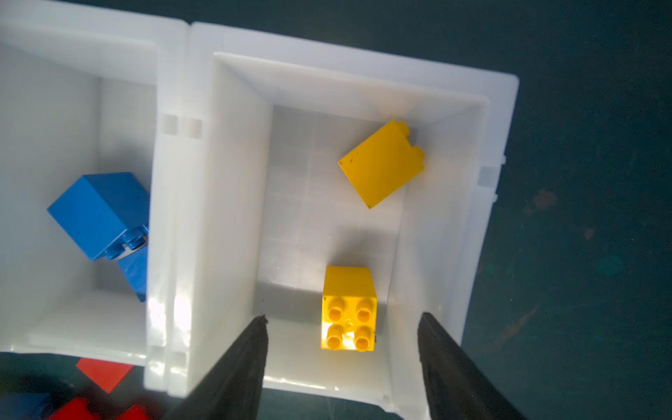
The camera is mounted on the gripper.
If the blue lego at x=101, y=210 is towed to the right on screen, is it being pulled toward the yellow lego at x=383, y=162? yes
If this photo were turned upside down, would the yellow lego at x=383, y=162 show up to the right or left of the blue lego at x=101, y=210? left
